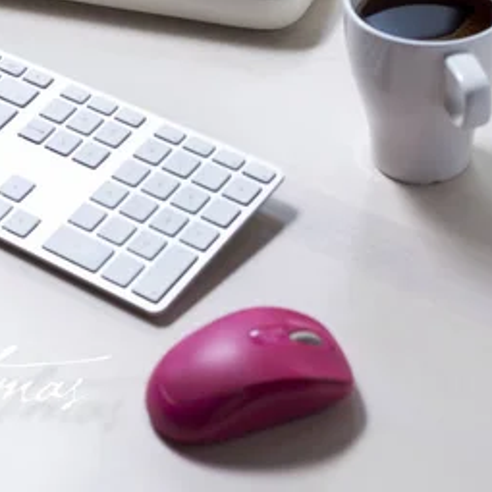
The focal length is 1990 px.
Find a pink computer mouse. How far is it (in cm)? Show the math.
Location: (246, 377)
Endpoints: (147, 404), (340, 350)
Apparent size = sqrt((340 - 147)^2 + (404 - 350)^2) = 200 px
Real size: about 9.8 cm
Depth = focal length * real size / apparent size = 1990 * 9.8 / 200 = 97.5 cm
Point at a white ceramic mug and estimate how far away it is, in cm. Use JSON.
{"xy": [425, 72], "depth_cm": 103.7}
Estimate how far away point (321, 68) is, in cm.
118.2
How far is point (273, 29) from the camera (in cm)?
120.7
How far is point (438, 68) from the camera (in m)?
1.033
